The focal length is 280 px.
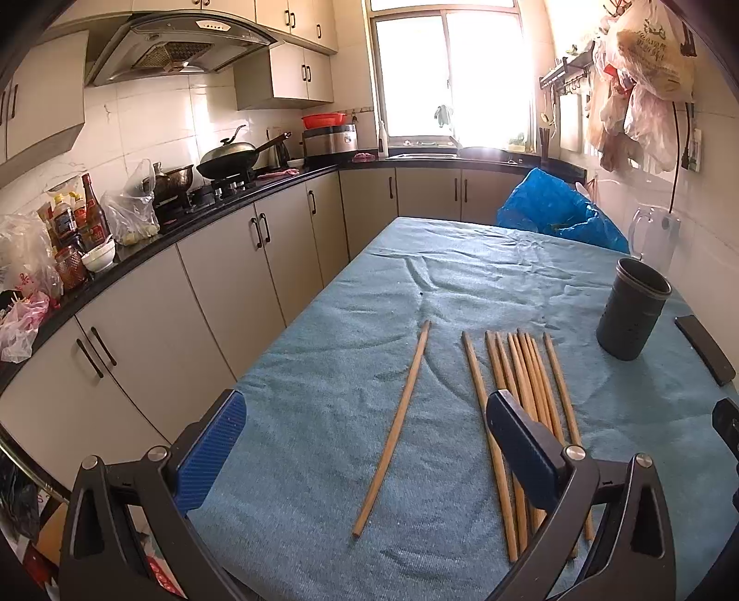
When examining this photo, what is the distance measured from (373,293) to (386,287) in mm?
22

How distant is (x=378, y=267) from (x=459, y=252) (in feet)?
0.522

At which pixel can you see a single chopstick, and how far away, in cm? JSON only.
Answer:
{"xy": [394, 431], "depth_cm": 21.6}

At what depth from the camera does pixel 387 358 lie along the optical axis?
0.289 m

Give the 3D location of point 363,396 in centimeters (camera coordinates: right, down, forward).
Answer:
(-0.3, 7.9, 24.9)

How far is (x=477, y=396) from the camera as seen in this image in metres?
0.237

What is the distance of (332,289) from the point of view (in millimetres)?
408

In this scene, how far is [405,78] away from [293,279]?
1738 mm

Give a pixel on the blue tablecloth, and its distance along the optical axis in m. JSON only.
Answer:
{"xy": [323, 370], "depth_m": 0.278}

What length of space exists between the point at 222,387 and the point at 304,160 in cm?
141.4

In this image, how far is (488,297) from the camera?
366mm

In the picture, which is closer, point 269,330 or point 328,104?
point 269,330

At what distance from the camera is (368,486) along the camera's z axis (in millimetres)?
177

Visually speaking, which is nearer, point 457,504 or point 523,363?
point 457,504

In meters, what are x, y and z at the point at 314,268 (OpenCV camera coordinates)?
(-0.288, -0.222, 1.530)

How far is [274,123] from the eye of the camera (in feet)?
5.409

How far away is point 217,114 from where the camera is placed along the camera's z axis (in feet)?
3.917

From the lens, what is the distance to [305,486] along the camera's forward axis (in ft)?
0.585
